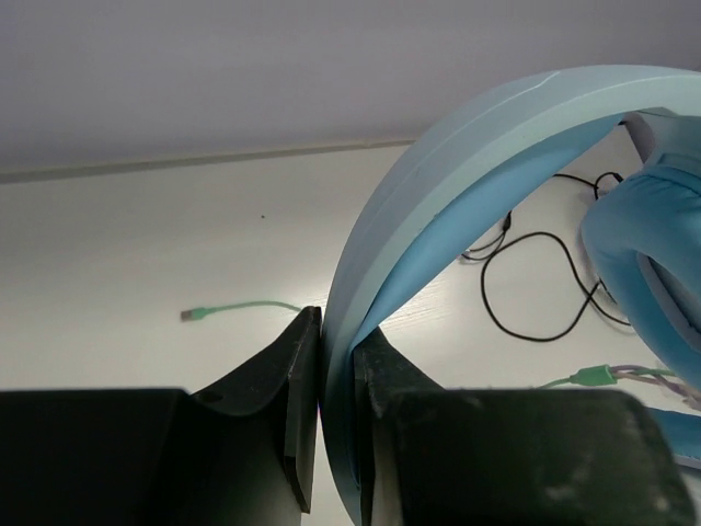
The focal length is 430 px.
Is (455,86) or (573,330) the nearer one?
(455,86)

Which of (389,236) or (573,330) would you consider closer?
(389,236)

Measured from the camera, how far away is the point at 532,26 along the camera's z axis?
53.0 centimetres

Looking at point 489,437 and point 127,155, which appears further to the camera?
point 127,155

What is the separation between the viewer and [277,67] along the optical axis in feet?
1.631

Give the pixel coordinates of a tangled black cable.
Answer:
(526, 296)

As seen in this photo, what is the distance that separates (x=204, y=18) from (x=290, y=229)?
0.903 feet

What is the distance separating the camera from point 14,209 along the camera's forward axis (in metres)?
0.535

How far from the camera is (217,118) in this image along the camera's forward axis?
55.8 centimetres

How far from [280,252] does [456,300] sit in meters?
0.262

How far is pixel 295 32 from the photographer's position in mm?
455

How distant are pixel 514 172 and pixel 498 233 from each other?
599 mm

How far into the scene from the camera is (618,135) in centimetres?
80.7

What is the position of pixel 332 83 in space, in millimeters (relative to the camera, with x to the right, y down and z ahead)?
(-27, -237, 547)

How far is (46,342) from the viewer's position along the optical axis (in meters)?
0.496

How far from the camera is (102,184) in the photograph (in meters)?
0.568

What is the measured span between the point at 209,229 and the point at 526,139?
538 mm

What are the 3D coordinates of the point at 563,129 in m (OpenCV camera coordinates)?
(0.049, -0.033, 0.100)
